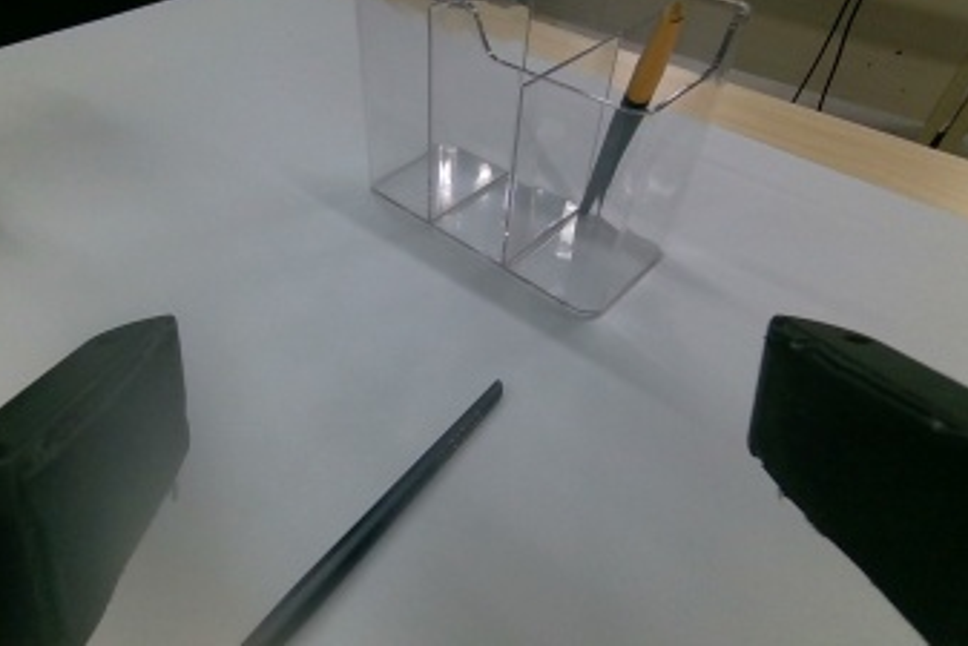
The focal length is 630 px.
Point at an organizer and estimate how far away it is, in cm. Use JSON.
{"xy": [498, 64], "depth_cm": 20.1}
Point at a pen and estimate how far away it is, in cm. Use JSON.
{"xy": [659, 50], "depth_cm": 15.3}
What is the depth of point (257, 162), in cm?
31.5
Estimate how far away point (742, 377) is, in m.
0.213
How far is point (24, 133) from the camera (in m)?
0.338
